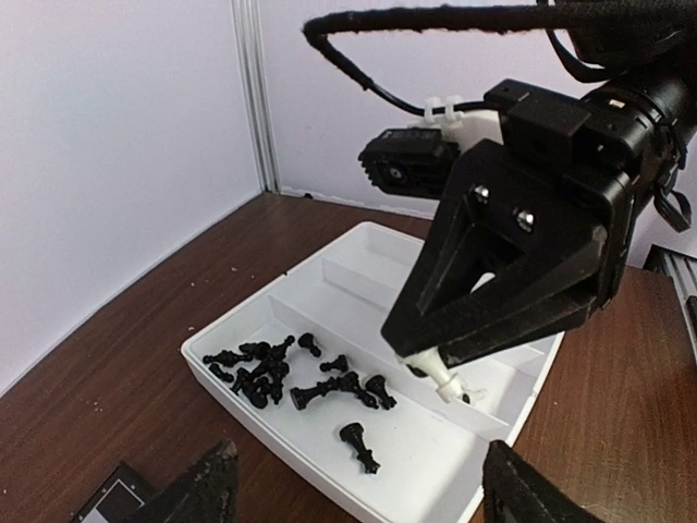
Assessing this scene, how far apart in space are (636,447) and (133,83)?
708 millimetres

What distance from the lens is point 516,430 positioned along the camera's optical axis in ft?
0.711

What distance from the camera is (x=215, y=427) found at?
0.906 feet

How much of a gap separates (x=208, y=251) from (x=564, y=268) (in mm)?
499

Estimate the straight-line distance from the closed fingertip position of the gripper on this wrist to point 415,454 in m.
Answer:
0.179

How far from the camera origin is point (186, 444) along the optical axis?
261 mm

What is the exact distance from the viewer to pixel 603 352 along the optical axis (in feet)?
1.013

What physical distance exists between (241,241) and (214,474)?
0.480 m

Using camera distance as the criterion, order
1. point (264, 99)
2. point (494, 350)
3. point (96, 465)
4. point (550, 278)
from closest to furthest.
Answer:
point (550, 278) → point (494, 350) → point (96, 465) → point (264, 99)

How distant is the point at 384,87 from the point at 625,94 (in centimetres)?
45.5

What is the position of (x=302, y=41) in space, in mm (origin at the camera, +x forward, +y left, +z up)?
(530, 94, 387)

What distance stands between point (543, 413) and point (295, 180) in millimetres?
604

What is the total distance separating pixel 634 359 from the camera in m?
0.295

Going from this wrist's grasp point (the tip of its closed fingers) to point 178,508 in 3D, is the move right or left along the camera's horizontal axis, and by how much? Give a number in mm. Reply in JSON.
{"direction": "left", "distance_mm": 38}

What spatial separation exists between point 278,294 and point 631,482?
0.371 metres

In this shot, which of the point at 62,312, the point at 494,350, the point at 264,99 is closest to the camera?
the point at 494,350

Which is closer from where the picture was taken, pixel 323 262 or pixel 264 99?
pixel 323 262

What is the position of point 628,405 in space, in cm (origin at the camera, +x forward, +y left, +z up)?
(25.4, -24.4, -12.0)

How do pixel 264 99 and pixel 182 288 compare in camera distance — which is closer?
pixel 182 288

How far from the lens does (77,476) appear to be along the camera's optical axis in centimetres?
22.3

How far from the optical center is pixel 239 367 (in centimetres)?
32.4

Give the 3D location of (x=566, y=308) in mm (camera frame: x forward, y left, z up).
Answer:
(124, -79, -14)

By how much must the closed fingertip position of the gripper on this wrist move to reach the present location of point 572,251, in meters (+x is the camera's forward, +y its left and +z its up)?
(0.005, -0.064, 0.059)

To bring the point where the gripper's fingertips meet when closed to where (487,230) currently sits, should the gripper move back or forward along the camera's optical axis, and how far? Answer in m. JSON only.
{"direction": "forward", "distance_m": 0.048}

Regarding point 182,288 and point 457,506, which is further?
point 182,288

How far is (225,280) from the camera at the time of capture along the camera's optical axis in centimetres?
44.7

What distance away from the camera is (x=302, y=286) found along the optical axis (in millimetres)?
399
